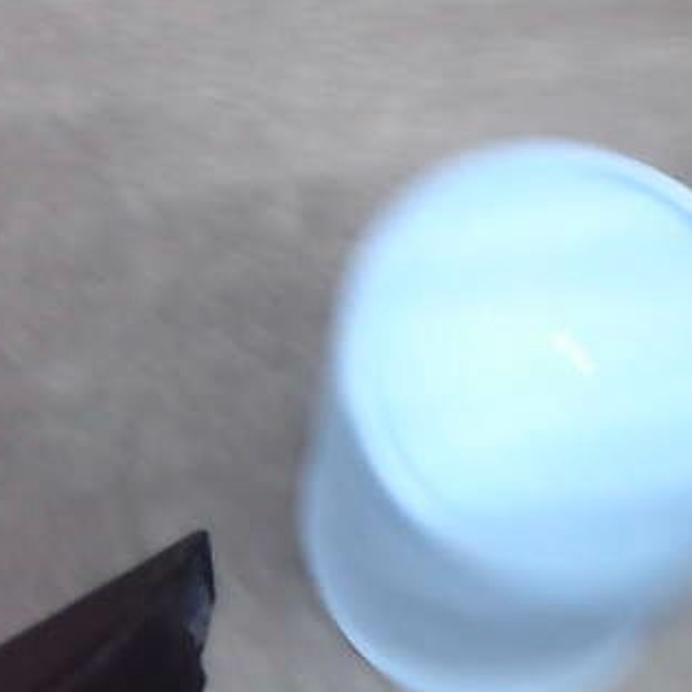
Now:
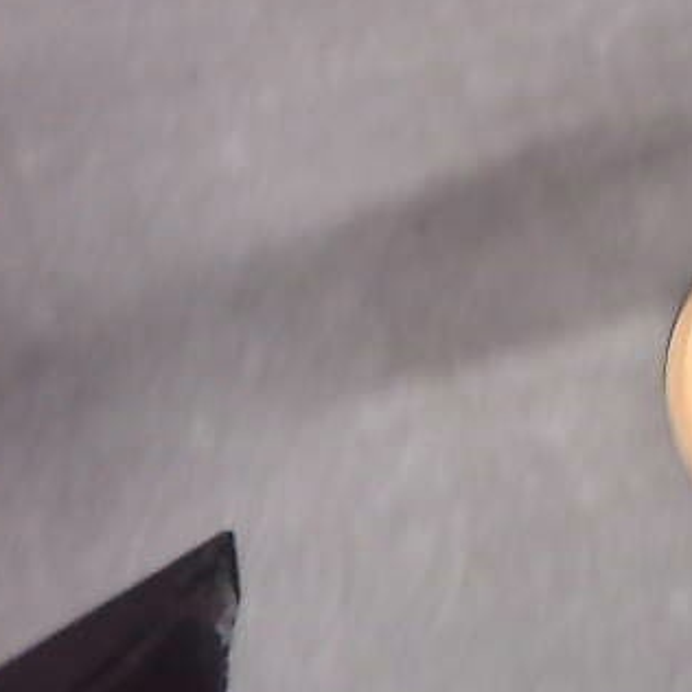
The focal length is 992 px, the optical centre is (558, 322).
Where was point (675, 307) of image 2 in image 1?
out of view
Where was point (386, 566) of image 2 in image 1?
hidden
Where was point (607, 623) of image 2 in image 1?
out of view
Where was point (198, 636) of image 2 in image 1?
on the gripper
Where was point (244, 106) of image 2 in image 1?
out of view
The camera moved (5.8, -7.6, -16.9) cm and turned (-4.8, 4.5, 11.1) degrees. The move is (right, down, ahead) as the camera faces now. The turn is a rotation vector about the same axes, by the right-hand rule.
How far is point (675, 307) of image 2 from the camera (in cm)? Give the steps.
In image 1: out of view, so can't triangulate
Depth ≈ 45.1 cm
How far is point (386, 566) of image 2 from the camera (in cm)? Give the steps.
In image 1: hidden, so can't triangulate
Depth ≈ 40.1 cm
